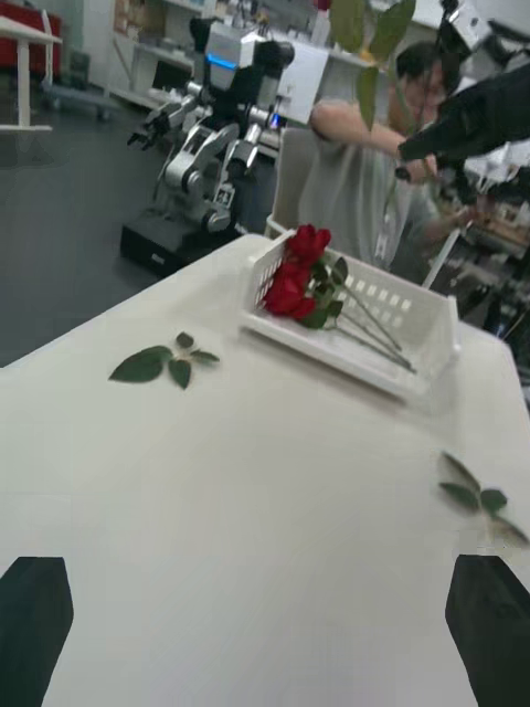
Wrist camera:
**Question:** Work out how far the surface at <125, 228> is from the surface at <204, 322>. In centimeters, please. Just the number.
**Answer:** 191.7

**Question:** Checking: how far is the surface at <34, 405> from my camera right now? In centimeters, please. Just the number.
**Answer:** 49.2

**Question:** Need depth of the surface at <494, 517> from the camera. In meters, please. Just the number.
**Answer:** 0.557

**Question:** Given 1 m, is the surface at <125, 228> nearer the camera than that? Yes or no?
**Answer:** no

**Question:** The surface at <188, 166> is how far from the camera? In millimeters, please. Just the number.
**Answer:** 2103

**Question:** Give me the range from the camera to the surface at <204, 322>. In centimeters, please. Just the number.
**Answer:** 73.9

